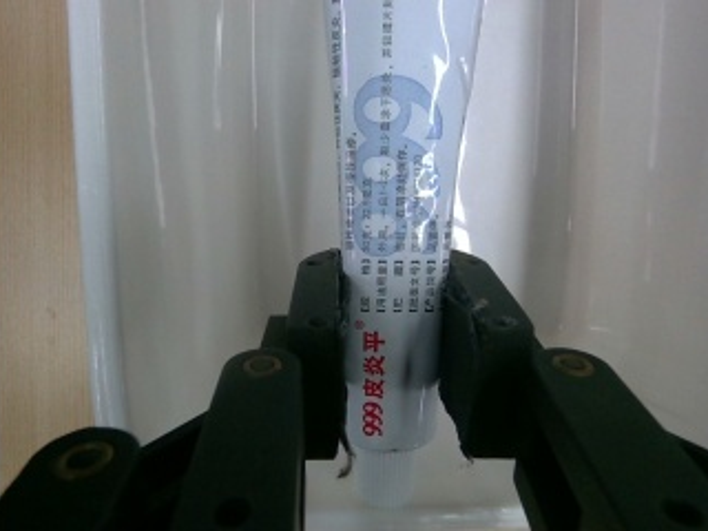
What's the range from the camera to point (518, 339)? 7.5 centimetres
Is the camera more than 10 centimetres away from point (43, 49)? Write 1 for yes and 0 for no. 1
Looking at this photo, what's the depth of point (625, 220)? 23.1 centimetres
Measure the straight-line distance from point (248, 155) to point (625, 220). 18.1 centimetres
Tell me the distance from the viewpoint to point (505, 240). 23.1 centimetres
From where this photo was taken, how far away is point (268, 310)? 23.3 centimetres
